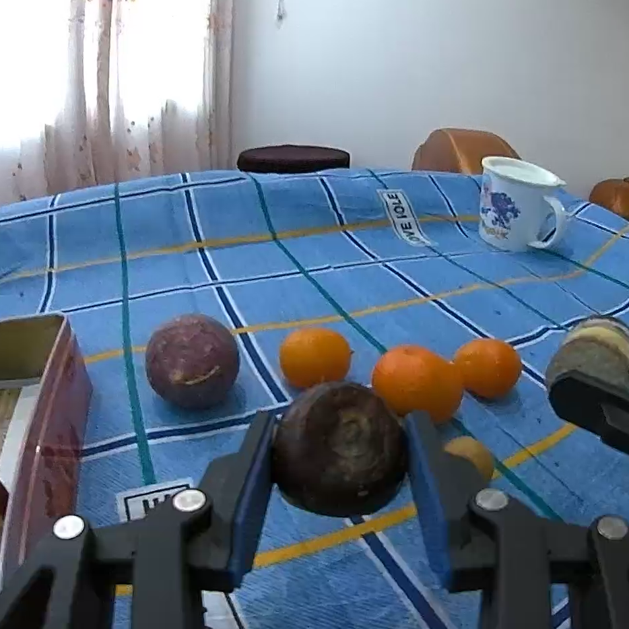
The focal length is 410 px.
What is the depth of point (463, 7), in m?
1.895
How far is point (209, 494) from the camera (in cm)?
8.0
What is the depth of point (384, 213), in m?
0.462
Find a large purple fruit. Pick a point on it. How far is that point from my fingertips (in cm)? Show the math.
Where the fingertips would meet: pixel (340, 425), depth: about 13.1 cm
Large purple fruit: pixel (193, 357), depth: about 18.6 cm
Forward = object depth - fingertip depth = 18.6 - 13.1 = 5.5 cm
Right of the fingertips: about -7.0 cm
Down from the fingertips: about -1.6 cm
Total distance = sqrt(forward^2 + right^2 + down^2) = sqrt(5.5^2 + (-7.0)^2 + (-1.6)^2) = 9.0 cm
